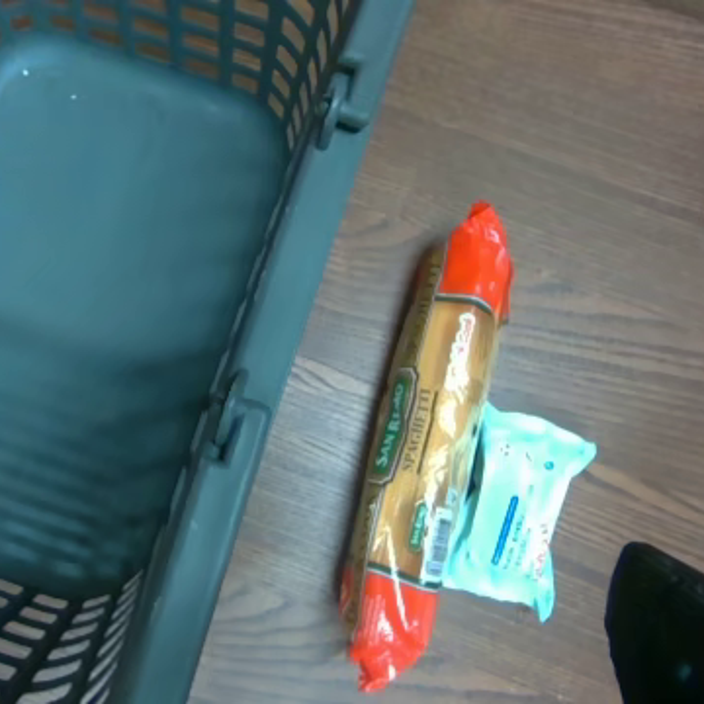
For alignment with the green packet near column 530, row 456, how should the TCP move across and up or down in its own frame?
18 centimeters to the right, 18 centimeters down
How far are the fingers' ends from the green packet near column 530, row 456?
38 centimeters
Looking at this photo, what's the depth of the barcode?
39 centimeters
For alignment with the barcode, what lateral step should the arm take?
11 centimeters to the right
